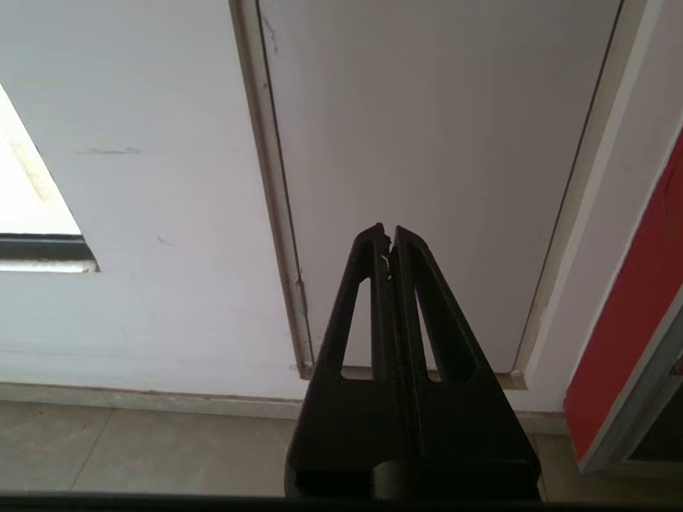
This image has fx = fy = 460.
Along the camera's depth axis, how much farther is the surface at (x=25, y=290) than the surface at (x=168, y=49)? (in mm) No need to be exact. 401 mm
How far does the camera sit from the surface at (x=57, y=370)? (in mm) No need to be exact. 1303 mm
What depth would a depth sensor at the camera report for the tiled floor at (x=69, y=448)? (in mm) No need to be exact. 1284 mm
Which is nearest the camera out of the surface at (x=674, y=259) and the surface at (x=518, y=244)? The surface at (x=674, y=259)
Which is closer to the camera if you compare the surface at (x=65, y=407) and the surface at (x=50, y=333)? The surface at (x=50, y=333)
